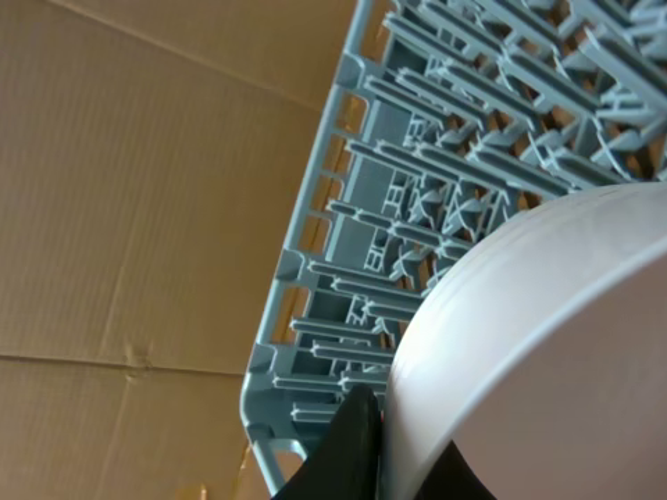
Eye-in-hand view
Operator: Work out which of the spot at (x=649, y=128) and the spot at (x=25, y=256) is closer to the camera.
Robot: the spot at (x=649, y=128)
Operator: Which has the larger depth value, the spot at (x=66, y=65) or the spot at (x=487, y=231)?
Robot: the spot at (x=66, y=65)
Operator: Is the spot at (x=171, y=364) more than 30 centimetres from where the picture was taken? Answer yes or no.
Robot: yes
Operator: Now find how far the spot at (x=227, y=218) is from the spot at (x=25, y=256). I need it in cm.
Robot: 21.4 centimetres
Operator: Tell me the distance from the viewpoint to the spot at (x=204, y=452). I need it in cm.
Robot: 65.6 centimetres
